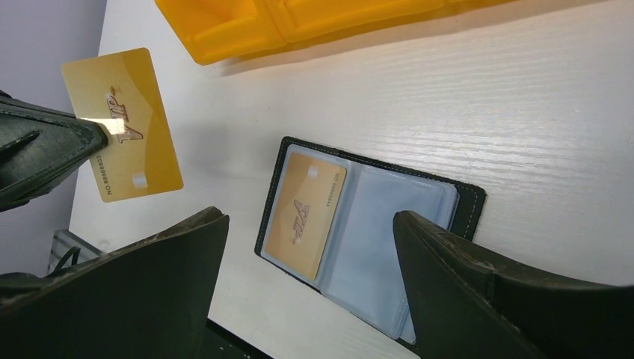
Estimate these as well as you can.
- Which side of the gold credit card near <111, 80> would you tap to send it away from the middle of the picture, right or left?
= right
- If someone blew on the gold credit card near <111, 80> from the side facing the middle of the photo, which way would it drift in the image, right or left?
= left
